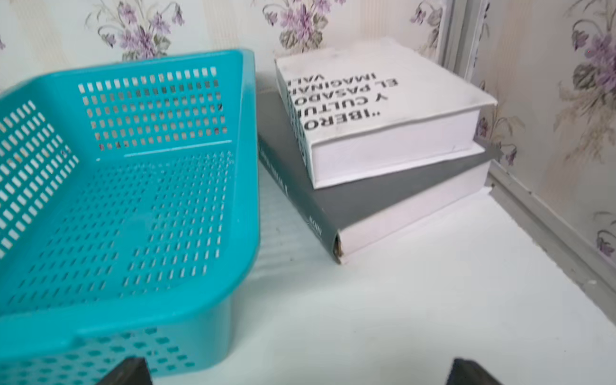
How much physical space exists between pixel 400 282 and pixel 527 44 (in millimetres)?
328

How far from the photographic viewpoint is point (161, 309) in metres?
0.114

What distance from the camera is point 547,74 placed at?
36.5 cm

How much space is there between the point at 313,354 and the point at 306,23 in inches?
15.96

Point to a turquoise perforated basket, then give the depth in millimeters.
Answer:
(81, 207), 323 millimeters

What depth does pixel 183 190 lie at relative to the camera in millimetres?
335

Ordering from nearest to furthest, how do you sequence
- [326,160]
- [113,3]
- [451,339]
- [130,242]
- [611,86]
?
1. [451,339]
2. [326,160]
3. [130,242]
4. [611,86]
5. [113,3]

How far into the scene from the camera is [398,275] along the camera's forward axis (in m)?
0.238

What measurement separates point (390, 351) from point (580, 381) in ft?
0.333

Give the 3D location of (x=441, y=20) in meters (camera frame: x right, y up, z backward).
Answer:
(0.194, 0.235, -0.478)

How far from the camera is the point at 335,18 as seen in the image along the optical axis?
1.489ft

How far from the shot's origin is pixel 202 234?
10.99 inches

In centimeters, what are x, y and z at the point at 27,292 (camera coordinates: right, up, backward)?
(-22.3, -7.4, -24.1)

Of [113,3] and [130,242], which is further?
[113,3]

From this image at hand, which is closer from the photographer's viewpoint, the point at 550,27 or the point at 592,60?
the point at 592,60

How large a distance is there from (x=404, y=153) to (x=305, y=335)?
0.156m

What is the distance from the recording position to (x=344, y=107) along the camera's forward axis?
27.9 cm

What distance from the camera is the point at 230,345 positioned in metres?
0.202
